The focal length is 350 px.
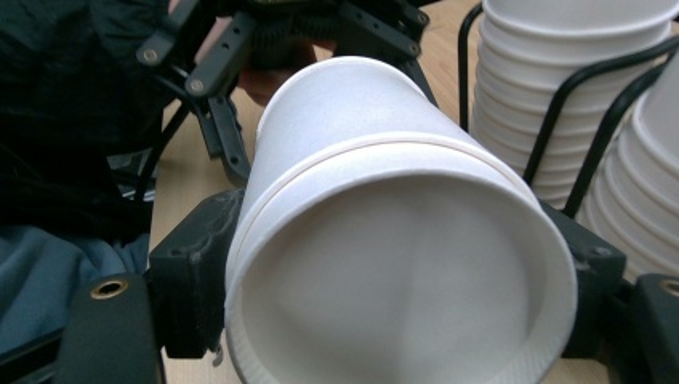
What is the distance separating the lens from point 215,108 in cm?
14.7

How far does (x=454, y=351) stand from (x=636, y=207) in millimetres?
119

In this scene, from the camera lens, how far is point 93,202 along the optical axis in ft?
1.011

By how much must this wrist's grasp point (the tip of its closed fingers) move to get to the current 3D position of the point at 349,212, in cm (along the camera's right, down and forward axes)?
(-0.7, -0.3, -5.1)

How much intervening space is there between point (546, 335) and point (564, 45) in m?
0.145

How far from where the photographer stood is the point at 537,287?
0.067 metres

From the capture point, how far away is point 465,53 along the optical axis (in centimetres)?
22.8

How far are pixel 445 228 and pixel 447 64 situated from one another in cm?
39.4

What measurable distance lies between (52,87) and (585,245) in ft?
1.110

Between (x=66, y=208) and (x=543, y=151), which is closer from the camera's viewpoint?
(x=543, y=151)

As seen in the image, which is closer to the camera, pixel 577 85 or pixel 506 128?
pixel 577 85

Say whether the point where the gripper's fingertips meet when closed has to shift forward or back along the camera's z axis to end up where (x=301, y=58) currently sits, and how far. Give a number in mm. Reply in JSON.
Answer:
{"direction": "forward", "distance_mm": 90}

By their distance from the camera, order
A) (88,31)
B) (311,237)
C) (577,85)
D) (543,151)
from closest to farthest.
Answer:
(311,237) < (577,85) < (543,151) < (88,31)

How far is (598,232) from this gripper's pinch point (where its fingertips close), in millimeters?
127

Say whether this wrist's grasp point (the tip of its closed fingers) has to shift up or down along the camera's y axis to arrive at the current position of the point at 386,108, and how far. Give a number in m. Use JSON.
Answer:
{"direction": "up", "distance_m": 0.023}

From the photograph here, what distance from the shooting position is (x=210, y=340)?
73mm

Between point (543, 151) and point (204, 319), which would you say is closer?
point (204, 319)

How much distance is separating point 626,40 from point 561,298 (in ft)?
0.490

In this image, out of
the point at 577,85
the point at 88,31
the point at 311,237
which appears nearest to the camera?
the point at 311,237

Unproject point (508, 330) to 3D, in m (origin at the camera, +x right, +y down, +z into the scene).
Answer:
(0.035, 0.028, 0.071)

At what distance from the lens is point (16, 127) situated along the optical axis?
0.272 m

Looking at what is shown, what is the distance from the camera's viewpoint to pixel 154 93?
0.916ft

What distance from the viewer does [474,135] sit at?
242mm

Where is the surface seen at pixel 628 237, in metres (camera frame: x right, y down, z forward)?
(0.123, 0.020, 0.146)

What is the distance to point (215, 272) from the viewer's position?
7.3 centimetres

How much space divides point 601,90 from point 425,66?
0.868 feet

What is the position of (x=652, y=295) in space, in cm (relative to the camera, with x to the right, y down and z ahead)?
(5.5, 1.8, 6.1)
